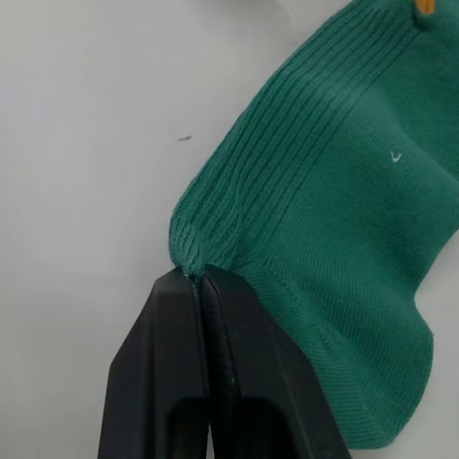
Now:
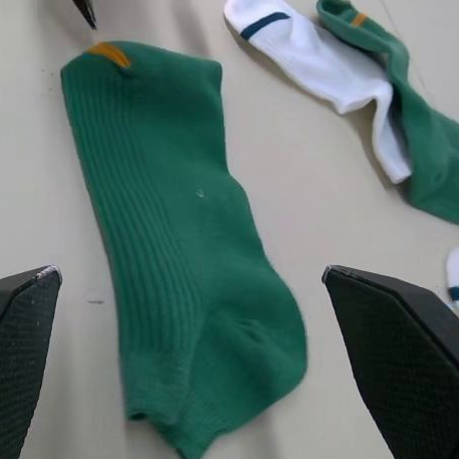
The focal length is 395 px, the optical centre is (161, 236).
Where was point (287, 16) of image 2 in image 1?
out of view
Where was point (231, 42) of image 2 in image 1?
out of view
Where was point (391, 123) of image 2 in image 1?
out of view
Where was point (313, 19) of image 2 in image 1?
out of view
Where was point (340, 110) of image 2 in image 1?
out of view
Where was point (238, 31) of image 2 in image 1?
out of view
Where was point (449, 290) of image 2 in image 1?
out of view
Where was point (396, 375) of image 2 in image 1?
on the gripper
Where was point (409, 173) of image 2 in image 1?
out of view
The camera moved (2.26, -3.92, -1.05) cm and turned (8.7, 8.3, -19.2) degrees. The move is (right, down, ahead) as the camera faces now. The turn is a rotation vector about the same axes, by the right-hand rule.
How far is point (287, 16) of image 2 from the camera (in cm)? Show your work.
Match in image 1: out of view, so can't triangulate
Depth by eye ≈ 27.0 cm
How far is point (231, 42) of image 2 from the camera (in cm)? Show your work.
Match in image 1: out of view, so can't triangulate
Depth by eye ≈ 25.9 cm
